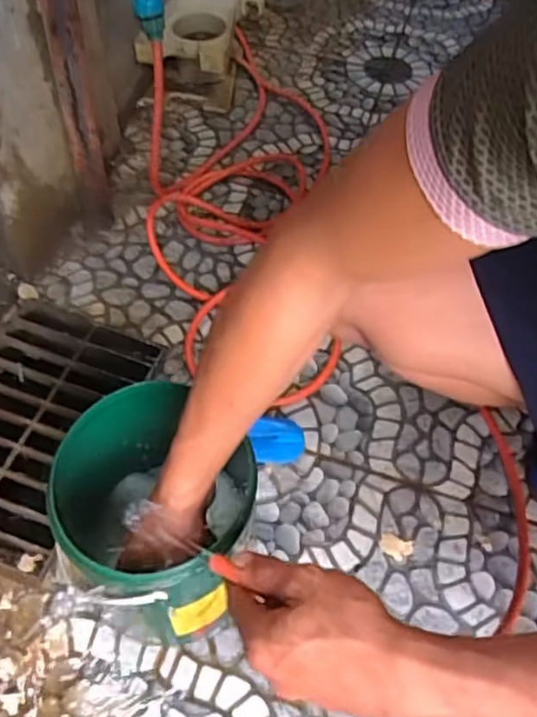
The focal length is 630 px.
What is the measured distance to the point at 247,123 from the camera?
1.086 m

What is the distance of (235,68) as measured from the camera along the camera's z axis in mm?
1164

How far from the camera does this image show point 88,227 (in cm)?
93.5

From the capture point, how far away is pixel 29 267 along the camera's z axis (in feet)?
2.924

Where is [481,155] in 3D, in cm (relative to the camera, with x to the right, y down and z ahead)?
(8.8, -8.4, 25.1)

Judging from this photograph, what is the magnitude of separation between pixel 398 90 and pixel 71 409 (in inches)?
31.80

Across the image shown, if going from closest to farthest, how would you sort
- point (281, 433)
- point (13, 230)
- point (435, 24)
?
point (281, 433)
point (13, 230)
point (435, 24)

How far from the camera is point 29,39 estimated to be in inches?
28.24

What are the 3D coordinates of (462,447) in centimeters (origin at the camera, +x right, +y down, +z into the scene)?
(22.8, 10.0, 76.0)

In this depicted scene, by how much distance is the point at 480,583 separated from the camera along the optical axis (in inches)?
26.77

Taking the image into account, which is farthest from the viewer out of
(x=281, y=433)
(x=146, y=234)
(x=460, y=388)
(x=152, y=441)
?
(x=146, y=234)

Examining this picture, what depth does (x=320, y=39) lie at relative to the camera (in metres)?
1.222

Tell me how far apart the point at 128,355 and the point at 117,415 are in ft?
0.790

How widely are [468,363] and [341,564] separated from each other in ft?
0.909

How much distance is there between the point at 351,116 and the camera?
1093 millimetres

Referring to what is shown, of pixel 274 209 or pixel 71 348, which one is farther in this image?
pixel 274 209

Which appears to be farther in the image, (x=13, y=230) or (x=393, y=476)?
(x=13, y=230)

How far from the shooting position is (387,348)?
0.538m

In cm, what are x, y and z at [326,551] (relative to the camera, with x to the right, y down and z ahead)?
(6.1, 19.7, 69.7)

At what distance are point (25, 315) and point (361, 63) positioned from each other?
80.0 centimetres

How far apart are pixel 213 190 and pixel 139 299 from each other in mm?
232

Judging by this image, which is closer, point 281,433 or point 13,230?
point 281,433

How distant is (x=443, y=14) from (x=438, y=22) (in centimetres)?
3.7
